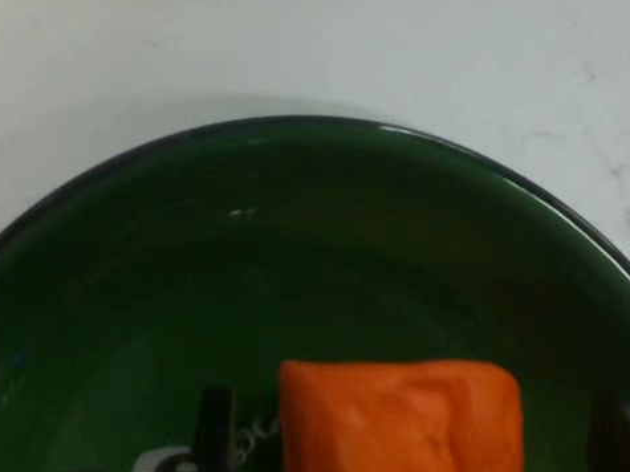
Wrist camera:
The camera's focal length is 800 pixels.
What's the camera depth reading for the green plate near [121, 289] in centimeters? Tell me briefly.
Close to 23.8 centimetres.

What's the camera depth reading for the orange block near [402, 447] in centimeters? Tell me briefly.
Close to 18.3 centimetres.

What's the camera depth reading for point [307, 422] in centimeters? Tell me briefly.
Close to 18.8 centimetres.

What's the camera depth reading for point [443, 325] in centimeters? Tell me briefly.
Close to 24.8 centimetres.

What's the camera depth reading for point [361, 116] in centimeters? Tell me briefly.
Close to 26.5 centimetres.

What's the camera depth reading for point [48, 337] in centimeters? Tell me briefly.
Close to 23.0 centimetres.

